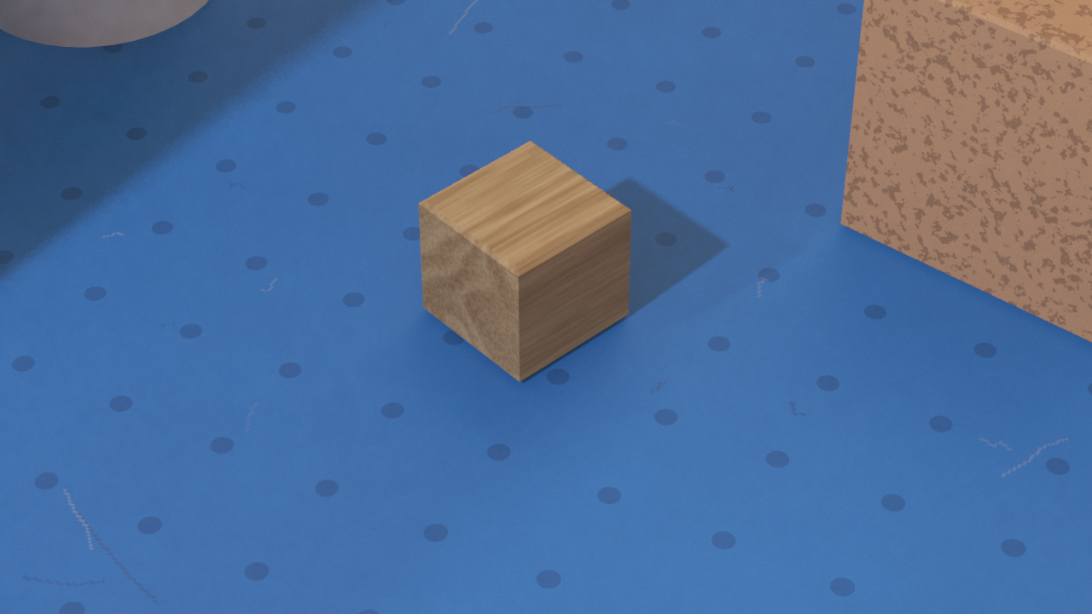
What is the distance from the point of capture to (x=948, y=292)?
1.434ft

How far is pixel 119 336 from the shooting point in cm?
42.9

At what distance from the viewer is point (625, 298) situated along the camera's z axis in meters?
0.428

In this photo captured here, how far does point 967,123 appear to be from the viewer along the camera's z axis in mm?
417

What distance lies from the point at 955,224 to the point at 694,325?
0.049 metres

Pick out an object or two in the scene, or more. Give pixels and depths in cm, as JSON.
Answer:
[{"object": "block", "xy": [525, 259], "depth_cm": 40.5}]

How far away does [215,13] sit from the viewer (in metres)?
0.501

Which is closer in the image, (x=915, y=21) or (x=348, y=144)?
(x=915, y=21)

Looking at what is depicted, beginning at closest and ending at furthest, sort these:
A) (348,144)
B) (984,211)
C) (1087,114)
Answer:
(1087,114)
(984,211)
(348,144)

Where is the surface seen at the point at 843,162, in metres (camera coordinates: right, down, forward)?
(0.056, -0.027, 0.465)

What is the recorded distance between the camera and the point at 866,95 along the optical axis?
0.428 meters

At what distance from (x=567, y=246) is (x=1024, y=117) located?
0.260ft

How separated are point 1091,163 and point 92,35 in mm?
203

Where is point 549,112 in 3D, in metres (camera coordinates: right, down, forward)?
(0.001, -0.038, 0.476)

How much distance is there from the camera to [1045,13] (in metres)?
0.402

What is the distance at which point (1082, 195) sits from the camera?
0.409 m

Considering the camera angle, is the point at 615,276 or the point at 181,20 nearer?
the point at 615,276
